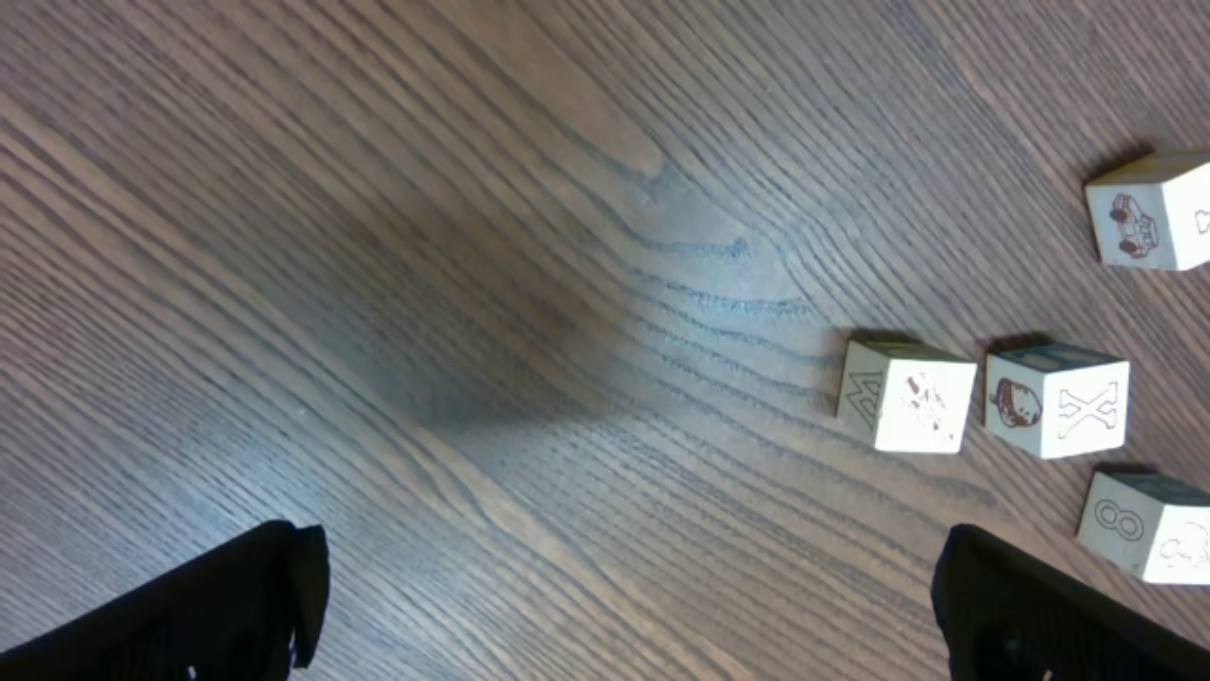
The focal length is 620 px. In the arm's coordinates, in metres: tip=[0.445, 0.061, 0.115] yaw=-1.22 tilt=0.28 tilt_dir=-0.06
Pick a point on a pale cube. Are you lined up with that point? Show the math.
Pale cube: at (1148, 199)
Where the gripper would land: (565, 369)
Offset right in the picture ≈ 0.184 m
Offset up in the picture ≈ 0.060 m
Picture right, in the arm's axes = (cos(yaw), sin(yaw)) = (cos(-1.22), sin(-1.22)) = (0.344, -0.939)
Picture up, in the arm's axes = (-sin(yaw), cos(yaw)) = (0.939, 0.344)
Move = offset right · picture right + offset up · picture up = 0.184 · (0.344, -0.939) + 0.060 · (0.939, 0.344) = (0.120, -0.152) m
Target = tip + move = (0.445, 0.061) + (0.120, -0.152) = (0.565, -0.091) m
Length of the move = √(0.120² + (-0.152)²) = 0.194 m
Lined up (within 0.02 m)? 0.194 ≥ 0.02, so no
